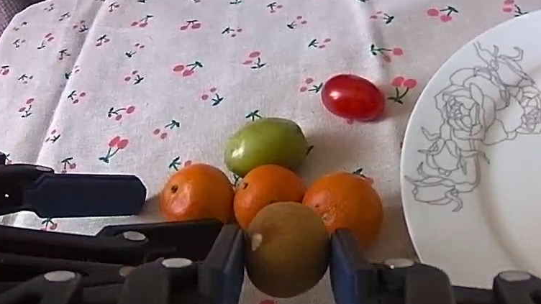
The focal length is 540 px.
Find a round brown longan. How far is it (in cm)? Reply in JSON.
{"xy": [288, 249], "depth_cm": 13.1}
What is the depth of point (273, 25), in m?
0.324
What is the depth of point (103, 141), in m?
0.283
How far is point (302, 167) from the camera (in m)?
0.240
